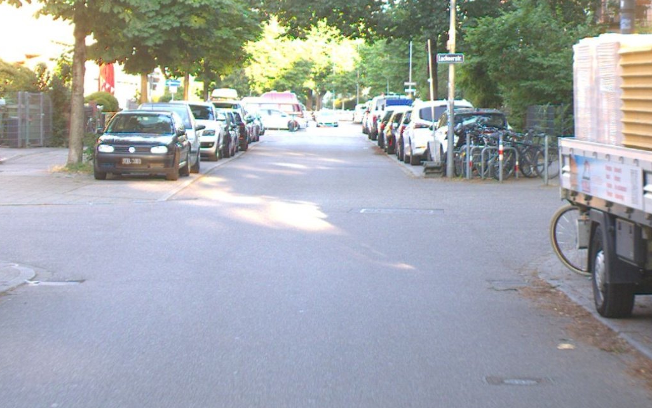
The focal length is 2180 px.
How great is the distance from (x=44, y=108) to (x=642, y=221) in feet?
173

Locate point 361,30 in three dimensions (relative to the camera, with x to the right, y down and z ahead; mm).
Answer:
(1202, -5758, 72531)

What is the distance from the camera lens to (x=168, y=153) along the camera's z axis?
44405 mm

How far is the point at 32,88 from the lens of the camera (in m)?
69.9

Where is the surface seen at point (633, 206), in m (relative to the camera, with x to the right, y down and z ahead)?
(2.23, 0.02, 15.75)

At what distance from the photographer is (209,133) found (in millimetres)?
49787

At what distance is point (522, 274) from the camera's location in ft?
69.0

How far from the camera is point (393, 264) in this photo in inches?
853

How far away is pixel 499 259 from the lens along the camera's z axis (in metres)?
22.9

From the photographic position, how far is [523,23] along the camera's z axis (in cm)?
6381

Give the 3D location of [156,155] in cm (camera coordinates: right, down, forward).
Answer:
(-346, -98, 4432)

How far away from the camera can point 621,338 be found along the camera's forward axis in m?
15.0

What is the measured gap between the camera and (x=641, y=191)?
1494cm
